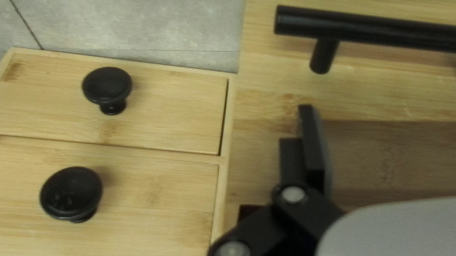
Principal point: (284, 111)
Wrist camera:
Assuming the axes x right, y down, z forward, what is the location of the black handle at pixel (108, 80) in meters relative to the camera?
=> -0.114, -0.021, 0.257
